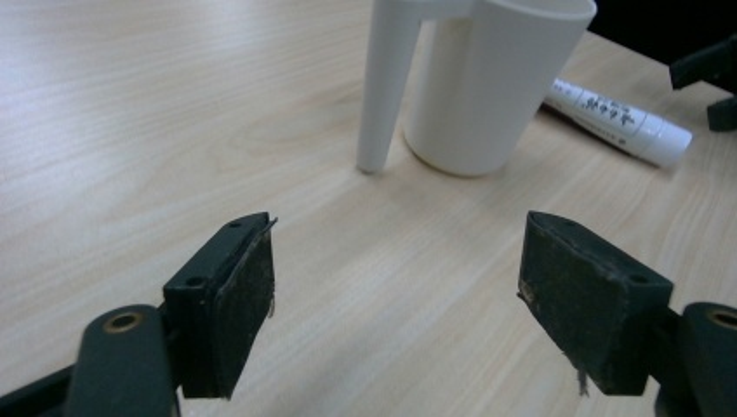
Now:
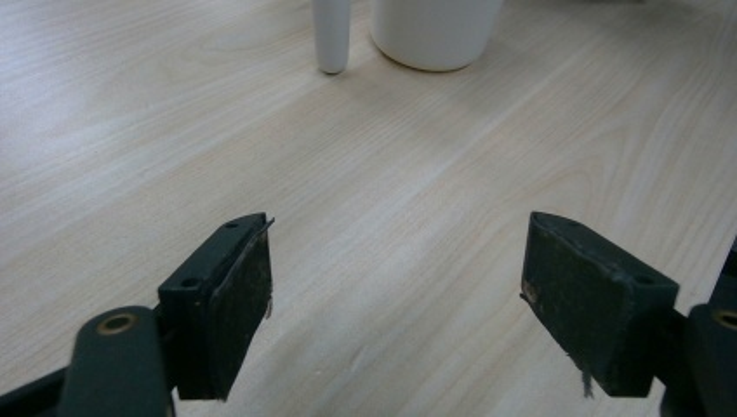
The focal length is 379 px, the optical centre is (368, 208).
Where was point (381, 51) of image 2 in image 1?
[413, 151]
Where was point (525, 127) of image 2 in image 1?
hidden
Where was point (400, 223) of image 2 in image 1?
[438, 335]
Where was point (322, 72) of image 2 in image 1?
[359, 170]
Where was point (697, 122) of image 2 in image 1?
[700, 241]
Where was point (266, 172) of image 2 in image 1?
[310, 273]
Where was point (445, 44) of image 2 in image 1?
[476, 155]
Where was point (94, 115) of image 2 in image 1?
[146, 201]
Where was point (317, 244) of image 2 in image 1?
[360, 354]
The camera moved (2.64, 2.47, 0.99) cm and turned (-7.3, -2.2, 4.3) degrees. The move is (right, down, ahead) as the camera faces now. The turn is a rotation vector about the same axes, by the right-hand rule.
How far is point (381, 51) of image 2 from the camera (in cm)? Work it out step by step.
Same point in image 1: (413, 151)
Lens distortion: small
Corrected for the turn = (413, 151) rotated by (7.3, 2.2, -4.3) degrees = (423, 96)
Disparity in y = 96 − 51 = 45 px
Pixels from centre = 96 − 208 = -112 px
Depth = (focal length × move down − pixels from centre × move ahead) / disparity = (379 × 2.47 − (-112) × 0.99) / 45 = (936.13 − (-110.88)) / 45 = 1047.01 / 45 = 23.3 cm
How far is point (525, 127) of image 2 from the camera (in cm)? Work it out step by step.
Same point in image 1: hidden, so can't triangulate
Estimated depth ≈ 19.7 cm
